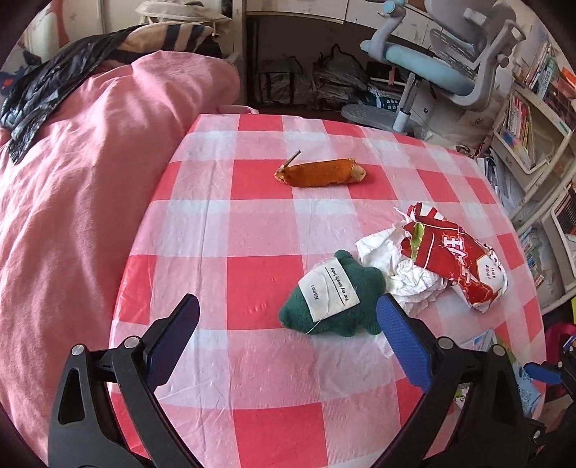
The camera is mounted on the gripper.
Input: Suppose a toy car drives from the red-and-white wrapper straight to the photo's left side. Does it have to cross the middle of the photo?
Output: yes
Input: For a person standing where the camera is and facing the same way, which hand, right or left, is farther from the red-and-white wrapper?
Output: left
